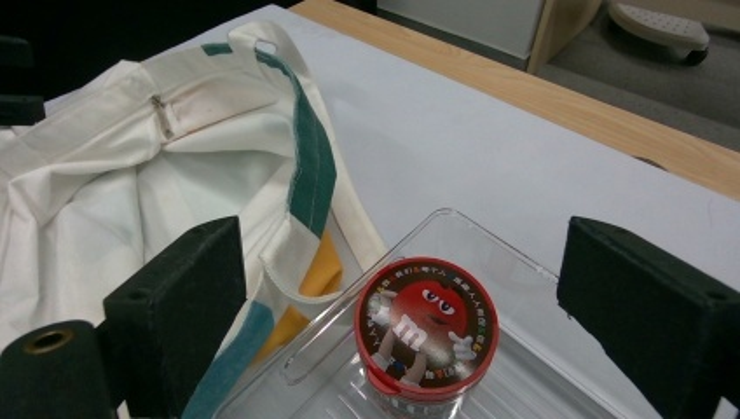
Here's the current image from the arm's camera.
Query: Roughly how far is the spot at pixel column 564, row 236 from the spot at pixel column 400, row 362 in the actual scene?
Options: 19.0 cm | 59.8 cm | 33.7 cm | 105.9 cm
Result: 19.0 cm
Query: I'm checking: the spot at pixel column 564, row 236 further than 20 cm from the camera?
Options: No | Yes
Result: Yes
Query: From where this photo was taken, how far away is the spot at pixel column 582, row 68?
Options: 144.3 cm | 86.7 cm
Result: 144.3 cm
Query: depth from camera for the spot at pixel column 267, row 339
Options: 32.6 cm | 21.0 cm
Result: 21.0 cm
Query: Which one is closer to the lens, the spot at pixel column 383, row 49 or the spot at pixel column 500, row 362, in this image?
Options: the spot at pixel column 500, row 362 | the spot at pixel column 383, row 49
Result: the spot at pixel column 500, row 362
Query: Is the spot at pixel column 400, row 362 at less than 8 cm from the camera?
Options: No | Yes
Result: No
